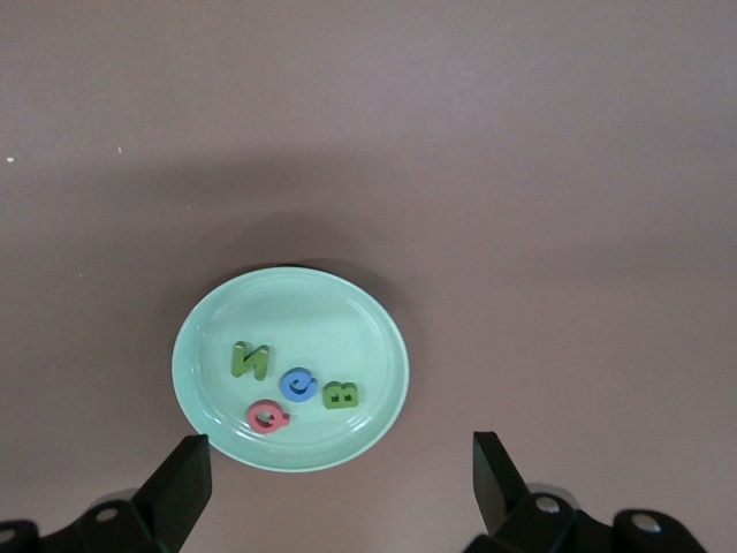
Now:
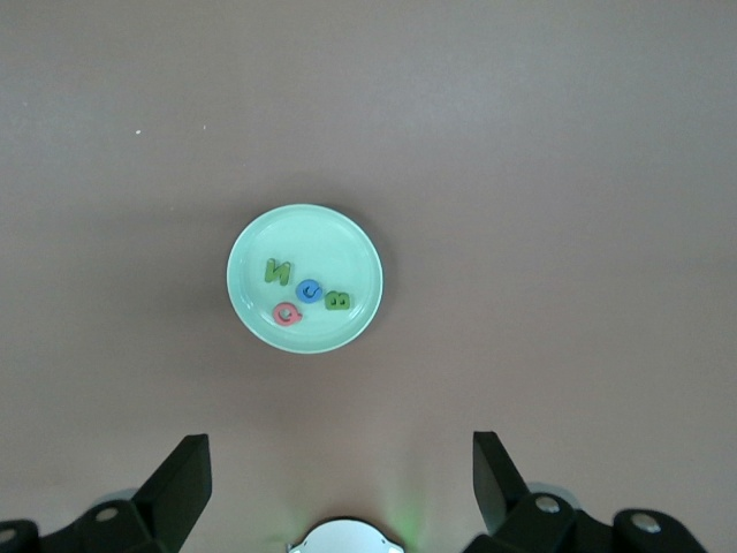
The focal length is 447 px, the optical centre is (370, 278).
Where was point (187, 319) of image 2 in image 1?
[120, 431]
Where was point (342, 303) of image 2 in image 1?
[348, 399]
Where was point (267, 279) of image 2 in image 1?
[235, 372]
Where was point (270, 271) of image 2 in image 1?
[238, 360]
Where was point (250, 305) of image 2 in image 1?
[212, 413]
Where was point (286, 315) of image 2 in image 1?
[266, 417]
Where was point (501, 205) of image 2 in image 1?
[576, 248]
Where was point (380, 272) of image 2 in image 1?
[403, 353]
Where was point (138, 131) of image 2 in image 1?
[11, 159]
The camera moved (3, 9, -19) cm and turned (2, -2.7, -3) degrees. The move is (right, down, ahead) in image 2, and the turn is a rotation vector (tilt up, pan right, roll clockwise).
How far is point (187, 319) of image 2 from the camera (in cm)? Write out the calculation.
In image 1: (120, 431)
Lens distortion: small
With the camera's turn undone = (120, 431) rotated by (-2, 2.7, 3) degrees = (136, 432)
Disparity in y = 432 − 319 = 113 px
Pixels from centre = 432 − 278 = 154 px
Depth = (focal length × move down − pixels from centre × move ahead) ÷ disparity = (447 × 9 − 154 × (-19)) ÷ 113 = (4023 − (-2926)) ÷ 113 = 6949 ÷ 113 = 61.5 cm
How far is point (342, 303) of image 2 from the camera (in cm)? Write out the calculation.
In image 1: (348, 399)
Lens distortion: small
With the camera's turn undone = (348, 399) rotated by (-2, 2.7, 3) degrees = (362, 415)
Disparity in y = 415 − 303 = 112 px
Pixels from centre = 415 − 278 = 137 px
Depth = (focal length × move down − pixels from centre × move ahead) ÷ disparity = (447 × 9 − 137 × (-19)) ÷ 112 = (4023 − (-2603)) ÷ 112 = 6626 ÷ 112 = 59.2 cm
